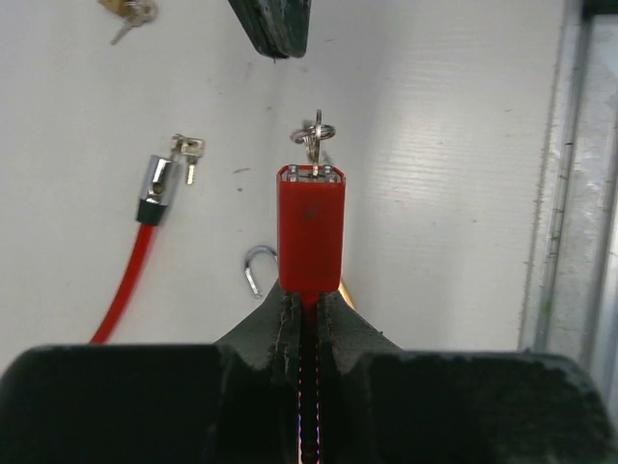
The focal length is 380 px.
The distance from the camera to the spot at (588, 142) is 27 centimeters.
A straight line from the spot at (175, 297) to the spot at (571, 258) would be 32 centimeters long.
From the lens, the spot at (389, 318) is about 30 centimeters away.
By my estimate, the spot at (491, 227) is 28 centimeters from the camera.
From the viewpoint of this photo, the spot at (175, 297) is 35 centimeters away.
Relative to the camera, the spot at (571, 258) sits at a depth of 27 centimeters.
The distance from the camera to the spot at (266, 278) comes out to 32 centimeters.
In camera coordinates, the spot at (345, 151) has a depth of 30 centimeters.
